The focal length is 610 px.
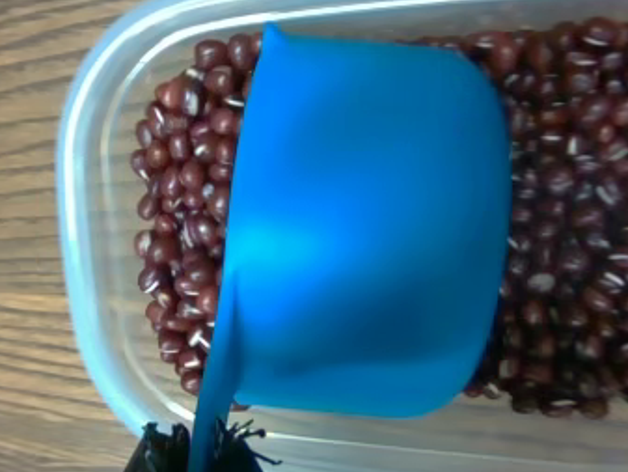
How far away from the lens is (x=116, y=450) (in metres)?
0.23

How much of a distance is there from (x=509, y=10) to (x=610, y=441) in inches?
5.31

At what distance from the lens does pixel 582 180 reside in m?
0.15

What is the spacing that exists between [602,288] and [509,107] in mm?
46

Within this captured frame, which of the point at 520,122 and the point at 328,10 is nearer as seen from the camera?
the point at 520,122

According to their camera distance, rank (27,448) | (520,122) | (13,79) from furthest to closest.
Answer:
1. (27,448)
2. (13,79)
3. (520,122)

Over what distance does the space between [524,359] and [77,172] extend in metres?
0.12

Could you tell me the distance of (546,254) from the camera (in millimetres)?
149

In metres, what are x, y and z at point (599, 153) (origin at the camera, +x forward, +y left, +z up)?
(0.145, -0.061, 0.018)

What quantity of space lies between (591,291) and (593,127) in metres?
0.04

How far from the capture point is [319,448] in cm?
22.0

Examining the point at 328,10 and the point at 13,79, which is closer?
the point at 328,10

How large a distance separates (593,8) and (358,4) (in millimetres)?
63

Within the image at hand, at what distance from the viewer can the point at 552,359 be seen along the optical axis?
0.15 meters

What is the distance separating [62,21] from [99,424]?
0.15 metres

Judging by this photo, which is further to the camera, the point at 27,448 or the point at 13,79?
the point at 27,448

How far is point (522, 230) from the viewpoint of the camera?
14.9 cm

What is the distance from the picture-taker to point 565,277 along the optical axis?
149mm

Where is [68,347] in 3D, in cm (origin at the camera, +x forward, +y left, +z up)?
(22.6, 9.7, -4.4)

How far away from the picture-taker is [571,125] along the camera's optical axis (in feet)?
0.48

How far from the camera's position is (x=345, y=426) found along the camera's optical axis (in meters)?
0.22

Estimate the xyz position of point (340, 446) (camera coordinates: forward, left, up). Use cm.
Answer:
(21.8, -0.9, -7.5)

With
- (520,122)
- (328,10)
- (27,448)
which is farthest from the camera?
(27,448)
